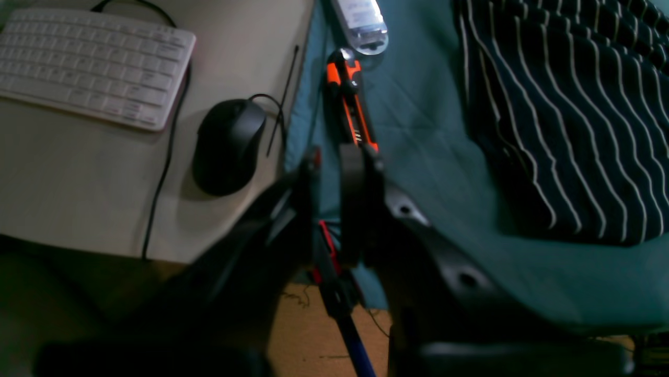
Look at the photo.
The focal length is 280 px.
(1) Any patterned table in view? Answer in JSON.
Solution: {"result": false}
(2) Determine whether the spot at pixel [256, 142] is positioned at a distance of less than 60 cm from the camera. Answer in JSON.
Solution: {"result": true}
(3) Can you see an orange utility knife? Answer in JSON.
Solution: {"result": true}
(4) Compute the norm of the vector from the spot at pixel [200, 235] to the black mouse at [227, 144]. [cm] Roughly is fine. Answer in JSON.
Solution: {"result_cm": 9}
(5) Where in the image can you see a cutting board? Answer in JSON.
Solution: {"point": null}
